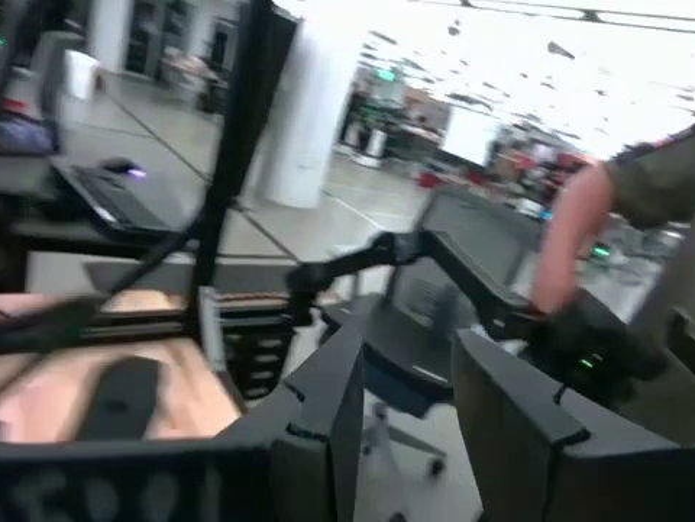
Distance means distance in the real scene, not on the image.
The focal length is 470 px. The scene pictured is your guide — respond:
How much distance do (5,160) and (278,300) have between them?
604mm

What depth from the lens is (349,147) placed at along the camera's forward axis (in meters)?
5.033

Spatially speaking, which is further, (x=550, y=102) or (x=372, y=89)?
(x=372, y=89)

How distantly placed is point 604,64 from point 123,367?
433.4cm

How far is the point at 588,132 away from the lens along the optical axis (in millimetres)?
3966

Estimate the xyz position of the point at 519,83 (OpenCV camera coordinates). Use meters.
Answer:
(1.593, -1.644, 4.272)

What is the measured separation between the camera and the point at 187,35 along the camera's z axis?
14.573 ft

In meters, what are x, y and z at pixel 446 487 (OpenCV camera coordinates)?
(0.401, 0.915, 1.858)

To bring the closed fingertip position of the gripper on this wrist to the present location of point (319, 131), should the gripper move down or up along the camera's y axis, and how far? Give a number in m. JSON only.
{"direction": "up", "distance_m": 1.030}

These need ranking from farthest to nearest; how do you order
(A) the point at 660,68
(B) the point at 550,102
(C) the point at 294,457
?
(B) the point at 550,102, (A) the point at 660,68, (C) the point at 294,457

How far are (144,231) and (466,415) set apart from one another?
89.3cm

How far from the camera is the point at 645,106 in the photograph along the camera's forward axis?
3.623 m

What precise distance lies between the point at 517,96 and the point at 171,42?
328.4cm

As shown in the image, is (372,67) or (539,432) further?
(372,67)

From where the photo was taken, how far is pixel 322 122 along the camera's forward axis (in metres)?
3.665

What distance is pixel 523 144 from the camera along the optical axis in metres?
4.089

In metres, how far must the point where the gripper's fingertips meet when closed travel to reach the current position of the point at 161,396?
0.621

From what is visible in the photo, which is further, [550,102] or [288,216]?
[550,102]

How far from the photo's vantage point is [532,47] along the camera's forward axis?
4.071 metres

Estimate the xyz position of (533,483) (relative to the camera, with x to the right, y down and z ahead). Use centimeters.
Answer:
(2.7, 3.2, 6.5)

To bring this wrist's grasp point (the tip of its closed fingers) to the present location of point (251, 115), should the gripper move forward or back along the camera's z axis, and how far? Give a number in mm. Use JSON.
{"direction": "forward", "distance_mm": 596}

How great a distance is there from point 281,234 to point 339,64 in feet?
4.508

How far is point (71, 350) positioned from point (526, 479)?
727 mm

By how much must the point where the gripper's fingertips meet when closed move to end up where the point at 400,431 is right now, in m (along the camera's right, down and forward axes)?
(0.219, 0.729, 1.937)

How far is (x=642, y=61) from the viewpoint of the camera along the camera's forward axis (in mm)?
3578

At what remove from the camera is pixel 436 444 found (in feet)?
6.755

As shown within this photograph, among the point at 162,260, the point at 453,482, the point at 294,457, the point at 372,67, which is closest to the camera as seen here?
the point at 294,457
